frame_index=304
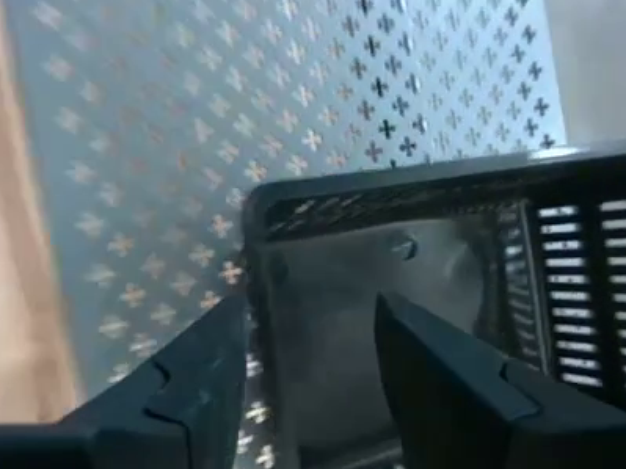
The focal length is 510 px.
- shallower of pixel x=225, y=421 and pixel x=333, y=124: pixel x=225, y=421
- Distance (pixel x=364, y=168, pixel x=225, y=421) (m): 0.151
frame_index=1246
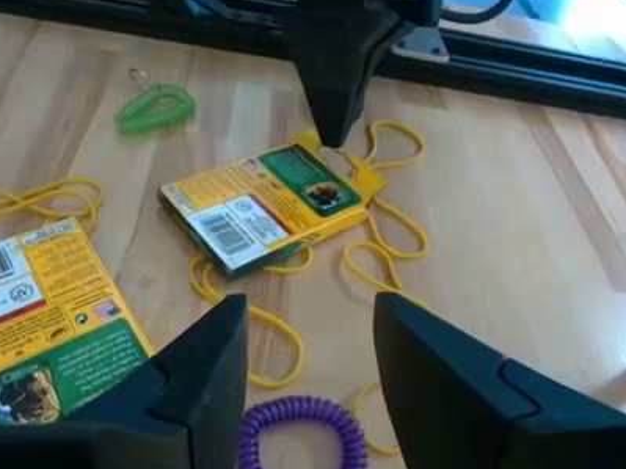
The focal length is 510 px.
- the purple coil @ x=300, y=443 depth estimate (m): 0.211
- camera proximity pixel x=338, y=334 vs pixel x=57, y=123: pixel x=338, y=334
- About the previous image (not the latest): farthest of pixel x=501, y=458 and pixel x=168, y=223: pixel x=168, y=223
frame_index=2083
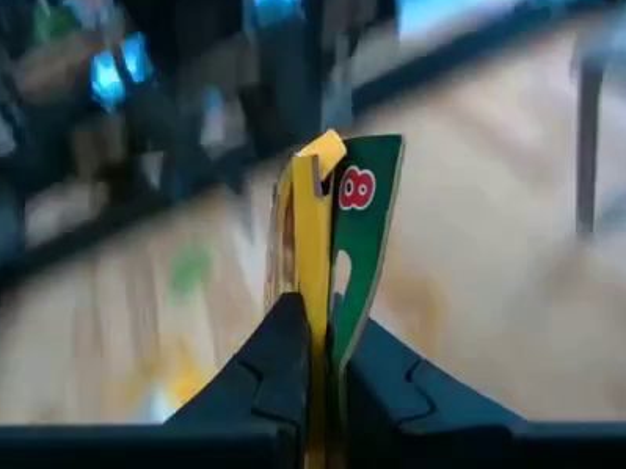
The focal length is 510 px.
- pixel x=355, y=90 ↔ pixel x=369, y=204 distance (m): 0.529
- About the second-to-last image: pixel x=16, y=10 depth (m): 0.379
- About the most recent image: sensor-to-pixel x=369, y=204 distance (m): 0.088
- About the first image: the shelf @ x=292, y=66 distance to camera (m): 0.202
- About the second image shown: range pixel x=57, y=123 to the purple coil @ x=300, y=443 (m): 0.243
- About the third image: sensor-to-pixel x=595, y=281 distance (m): 0.335
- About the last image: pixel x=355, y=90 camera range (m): 0.590
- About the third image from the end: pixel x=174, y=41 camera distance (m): 0.182
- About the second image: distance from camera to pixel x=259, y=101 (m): 0.372
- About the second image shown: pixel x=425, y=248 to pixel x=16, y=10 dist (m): 0.357
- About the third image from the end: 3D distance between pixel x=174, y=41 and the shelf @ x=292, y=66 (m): 0.047
